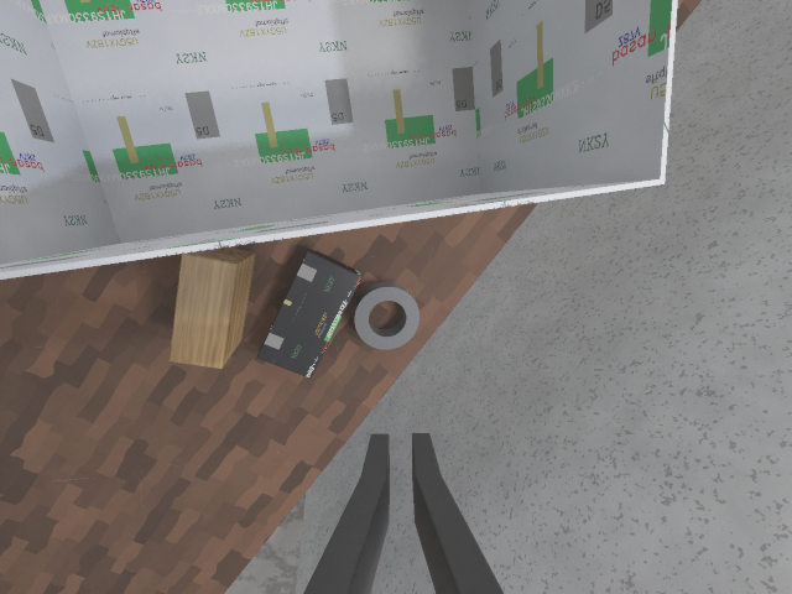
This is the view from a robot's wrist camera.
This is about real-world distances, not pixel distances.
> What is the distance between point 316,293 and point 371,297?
4 centimeters
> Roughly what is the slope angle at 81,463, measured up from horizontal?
0°
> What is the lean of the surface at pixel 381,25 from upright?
90°
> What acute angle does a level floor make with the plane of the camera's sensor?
17°
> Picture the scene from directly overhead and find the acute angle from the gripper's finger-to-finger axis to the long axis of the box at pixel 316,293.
61°
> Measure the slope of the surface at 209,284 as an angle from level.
0°
